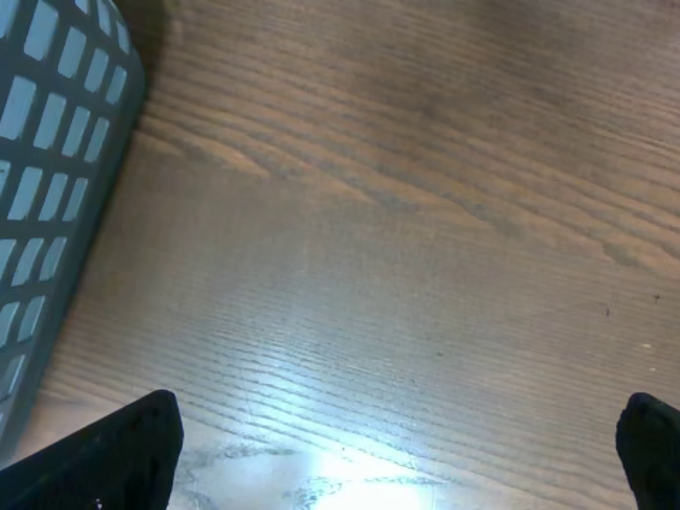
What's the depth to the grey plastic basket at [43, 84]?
about 0.204 metres
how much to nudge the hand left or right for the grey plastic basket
left by 0.158 metres
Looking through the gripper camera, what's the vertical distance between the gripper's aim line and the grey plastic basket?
up by 0.052 metres
